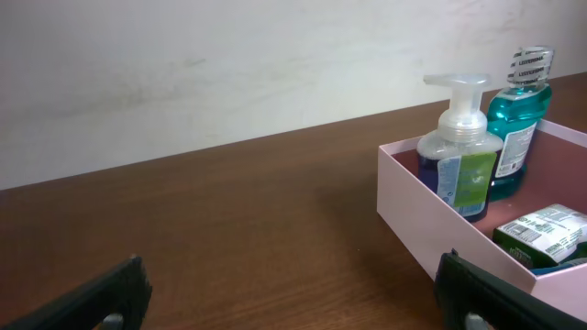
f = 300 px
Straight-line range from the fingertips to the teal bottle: 0.321 m.
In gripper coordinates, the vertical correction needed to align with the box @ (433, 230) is 0.096 m down.
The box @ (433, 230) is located 0.211 m from the end effector's fingertips.
